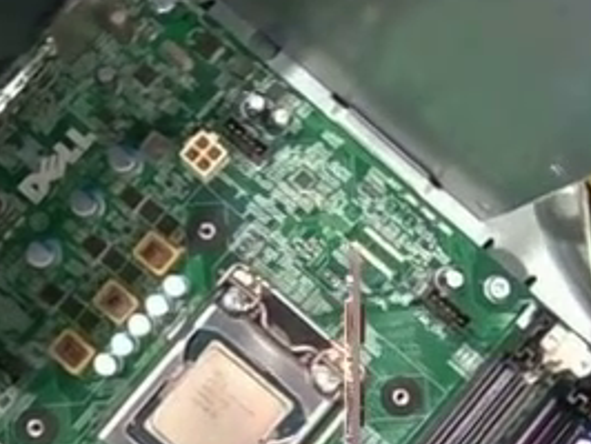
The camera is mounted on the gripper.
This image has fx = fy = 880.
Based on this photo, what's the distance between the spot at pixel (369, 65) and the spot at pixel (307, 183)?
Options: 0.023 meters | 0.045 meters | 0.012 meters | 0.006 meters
0.045 meters

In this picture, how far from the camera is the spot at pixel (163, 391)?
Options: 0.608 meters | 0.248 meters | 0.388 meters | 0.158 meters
0.248 meters

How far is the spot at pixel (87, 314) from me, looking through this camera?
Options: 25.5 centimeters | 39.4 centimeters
25.5 centimeters

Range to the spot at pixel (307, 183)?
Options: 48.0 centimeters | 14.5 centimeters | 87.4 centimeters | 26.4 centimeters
26.4 centimeters

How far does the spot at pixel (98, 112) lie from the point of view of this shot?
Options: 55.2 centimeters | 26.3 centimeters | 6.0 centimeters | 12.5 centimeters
26.3 centimeters

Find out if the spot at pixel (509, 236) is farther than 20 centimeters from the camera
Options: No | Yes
Yes

